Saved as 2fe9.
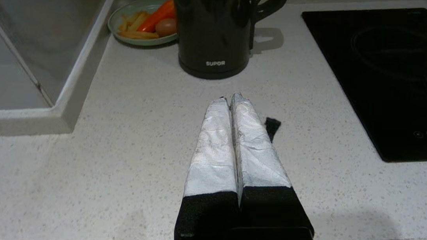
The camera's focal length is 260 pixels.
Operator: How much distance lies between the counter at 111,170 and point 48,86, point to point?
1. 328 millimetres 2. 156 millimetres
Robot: 2
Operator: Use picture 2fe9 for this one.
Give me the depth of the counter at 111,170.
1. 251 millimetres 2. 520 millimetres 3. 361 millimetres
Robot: 3
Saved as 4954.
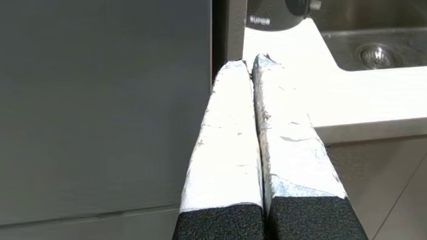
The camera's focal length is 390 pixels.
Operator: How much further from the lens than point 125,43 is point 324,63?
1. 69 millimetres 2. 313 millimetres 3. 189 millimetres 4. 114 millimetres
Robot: 2
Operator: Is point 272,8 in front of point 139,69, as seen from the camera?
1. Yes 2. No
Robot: 2
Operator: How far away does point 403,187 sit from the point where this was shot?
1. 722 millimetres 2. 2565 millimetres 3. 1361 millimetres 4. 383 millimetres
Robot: 1
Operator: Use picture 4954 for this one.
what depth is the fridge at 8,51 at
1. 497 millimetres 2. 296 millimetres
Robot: 2
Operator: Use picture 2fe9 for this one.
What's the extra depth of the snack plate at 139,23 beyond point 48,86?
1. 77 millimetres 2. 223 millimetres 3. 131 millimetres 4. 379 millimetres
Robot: 2
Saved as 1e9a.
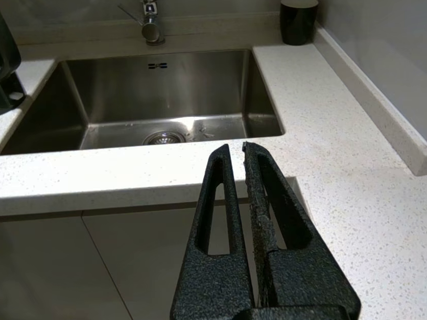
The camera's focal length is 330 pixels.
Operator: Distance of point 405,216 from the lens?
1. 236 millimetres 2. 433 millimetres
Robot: 2
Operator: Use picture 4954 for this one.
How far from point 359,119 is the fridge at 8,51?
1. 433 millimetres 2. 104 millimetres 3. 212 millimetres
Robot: 1
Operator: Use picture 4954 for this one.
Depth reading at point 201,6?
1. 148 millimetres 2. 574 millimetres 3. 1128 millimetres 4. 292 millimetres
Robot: 4
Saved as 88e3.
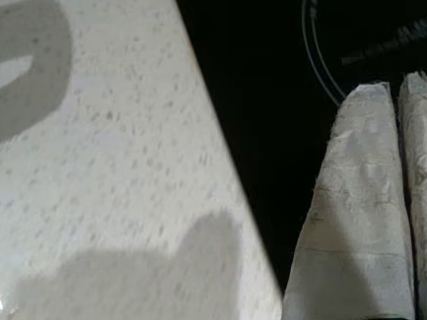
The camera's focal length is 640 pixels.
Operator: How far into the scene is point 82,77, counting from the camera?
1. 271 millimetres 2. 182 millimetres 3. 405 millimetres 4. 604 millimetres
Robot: 3
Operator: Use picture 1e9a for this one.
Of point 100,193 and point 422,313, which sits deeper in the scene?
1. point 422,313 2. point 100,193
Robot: 2
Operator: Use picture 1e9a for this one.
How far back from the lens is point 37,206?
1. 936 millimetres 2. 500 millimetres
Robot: 2
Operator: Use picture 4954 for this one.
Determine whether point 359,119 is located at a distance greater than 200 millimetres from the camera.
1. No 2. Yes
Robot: 2
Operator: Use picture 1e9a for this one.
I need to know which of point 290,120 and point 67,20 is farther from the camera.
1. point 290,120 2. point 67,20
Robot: 2
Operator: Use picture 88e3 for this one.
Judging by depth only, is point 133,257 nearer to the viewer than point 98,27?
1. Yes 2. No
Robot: 1
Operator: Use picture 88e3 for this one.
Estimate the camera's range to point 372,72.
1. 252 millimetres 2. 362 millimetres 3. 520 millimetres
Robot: 2
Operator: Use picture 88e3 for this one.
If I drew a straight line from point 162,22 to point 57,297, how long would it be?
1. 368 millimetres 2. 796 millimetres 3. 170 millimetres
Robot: 3
